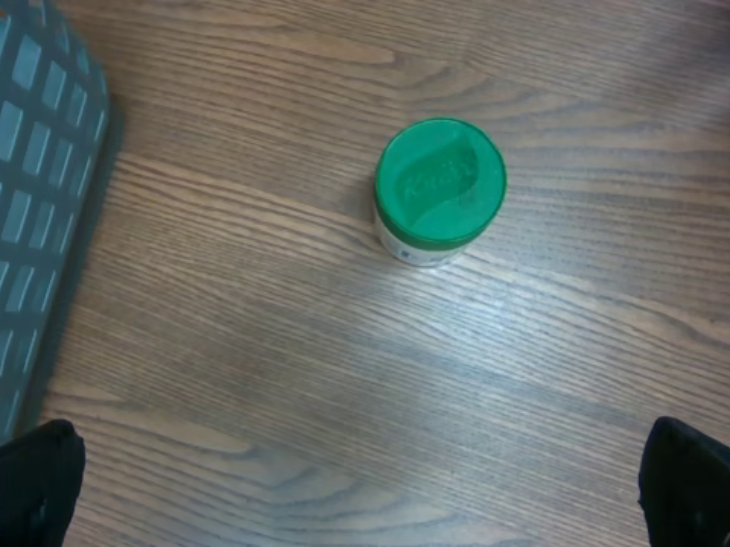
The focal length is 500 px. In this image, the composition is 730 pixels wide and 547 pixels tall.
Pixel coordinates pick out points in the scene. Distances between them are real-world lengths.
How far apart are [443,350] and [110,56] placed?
1.042ft

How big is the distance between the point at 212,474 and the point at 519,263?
242 mm

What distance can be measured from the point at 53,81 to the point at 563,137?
306mm

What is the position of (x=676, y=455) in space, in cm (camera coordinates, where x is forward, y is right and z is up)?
(8.7, 5.4, -3.2)

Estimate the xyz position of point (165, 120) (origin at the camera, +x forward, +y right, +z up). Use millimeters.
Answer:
(346, -143, 109)

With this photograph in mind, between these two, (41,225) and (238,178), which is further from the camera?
(238,178)

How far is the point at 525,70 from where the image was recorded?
0.342 m

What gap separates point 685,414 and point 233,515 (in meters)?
0.290

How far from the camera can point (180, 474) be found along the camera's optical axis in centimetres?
31.5

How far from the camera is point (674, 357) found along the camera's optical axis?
0.315m

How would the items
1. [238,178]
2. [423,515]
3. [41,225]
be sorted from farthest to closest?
[238,178], [423,515], [41,225]

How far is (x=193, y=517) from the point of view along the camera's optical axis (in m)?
0.312

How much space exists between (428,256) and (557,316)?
0.335 ft

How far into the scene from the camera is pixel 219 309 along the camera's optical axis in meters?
0.327

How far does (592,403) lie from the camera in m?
0.313

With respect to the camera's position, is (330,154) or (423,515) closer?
(423,515)

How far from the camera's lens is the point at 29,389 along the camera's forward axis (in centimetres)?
30.8

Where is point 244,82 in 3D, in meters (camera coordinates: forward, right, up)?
(0.347, -0.086, 0.136)

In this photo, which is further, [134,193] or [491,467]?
[134,193]

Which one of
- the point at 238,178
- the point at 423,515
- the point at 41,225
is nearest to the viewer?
the point at 41,225

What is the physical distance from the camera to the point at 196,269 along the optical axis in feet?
1.087

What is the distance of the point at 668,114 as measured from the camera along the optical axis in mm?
335

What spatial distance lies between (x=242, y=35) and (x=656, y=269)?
0.324m
